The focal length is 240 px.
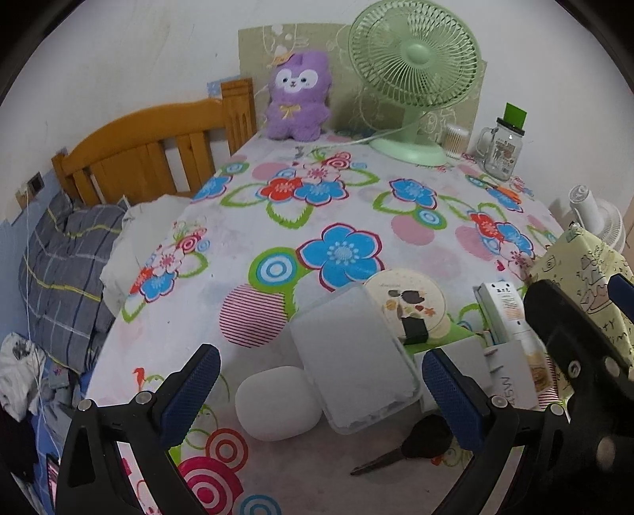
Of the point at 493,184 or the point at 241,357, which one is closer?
the point at 241,357

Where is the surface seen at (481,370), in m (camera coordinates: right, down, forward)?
(0.099, 0.057, 0.117)

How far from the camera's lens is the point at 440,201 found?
31.7cm

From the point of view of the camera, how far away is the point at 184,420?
0.068 meters

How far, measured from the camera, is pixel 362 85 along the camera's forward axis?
432 millimetres

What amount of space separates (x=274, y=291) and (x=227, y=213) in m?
0.141

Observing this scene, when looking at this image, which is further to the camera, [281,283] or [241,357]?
[281,283]

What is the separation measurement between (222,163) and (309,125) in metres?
0.307

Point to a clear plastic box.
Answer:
[353,357]

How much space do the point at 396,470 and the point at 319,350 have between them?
99mm

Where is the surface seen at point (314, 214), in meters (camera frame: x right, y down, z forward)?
(-0.005, -0.072, 0.279)

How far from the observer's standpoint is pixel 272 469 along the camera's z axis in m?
0.117

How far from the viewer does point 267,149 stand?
0.424 meters

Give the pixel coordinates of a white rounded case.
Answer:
[277, 404]

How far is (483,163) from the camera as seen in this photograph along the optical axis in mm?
431

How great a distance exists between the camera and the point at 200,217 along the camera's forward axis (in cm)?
27.9

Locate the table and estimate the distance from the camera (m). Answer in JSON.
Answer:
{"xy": [357, 206], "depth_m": 0.294}

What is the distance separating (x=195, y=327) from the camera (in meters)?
0.181

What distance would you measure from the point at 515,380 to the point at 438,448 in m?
0.071

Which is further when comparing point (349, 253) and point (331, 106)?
point (331, 106)
